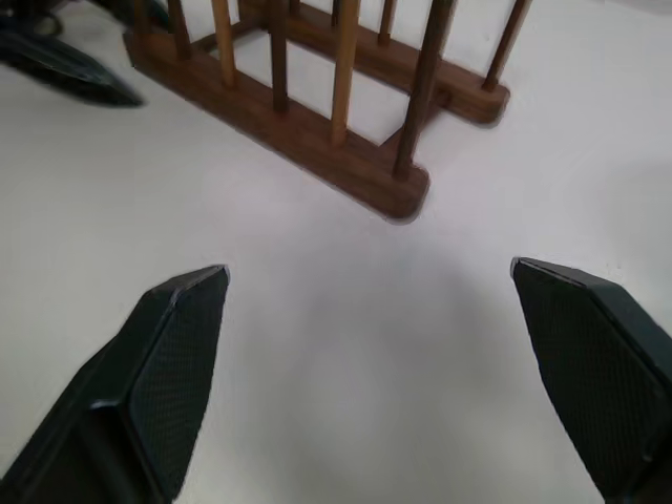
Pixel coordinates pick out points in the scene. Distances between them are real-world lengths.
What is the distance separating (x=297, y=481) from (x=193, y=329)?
7.7 centimetres

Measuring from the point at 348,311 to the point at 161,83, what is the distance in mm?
202

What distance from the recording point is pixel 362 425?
0.140 metres

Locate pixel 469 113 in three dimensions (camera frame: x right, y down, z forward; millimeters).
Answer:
(86, -85, 255)

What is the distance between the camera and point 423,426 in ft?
0.455

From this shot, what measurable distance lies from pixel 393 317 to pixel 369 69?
19.4 centimetres

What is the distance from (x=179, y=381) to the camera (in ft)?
0.234

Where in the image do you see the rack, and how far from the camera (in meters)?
(314, 135), 0.213 meters

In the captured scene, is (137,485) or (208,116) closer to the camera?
(137,485)

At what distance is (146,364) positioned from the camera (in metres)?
0.061

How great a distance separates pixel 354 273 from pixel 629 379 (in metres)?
0.125

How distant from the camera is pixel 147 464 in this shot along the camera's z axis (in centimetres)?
6.2

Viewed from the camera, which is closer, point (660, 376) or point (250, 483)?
point (660, 376)

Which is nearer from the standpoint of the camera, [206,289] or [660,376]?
[660,376]

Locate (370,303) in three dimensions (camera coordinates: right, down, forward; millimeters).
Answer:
(16, 21, 171)

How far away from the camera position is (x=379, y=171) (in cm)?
19.8

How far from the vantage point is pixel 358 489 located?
0.128 metres

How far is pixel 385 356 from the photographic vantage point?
6.13 inches
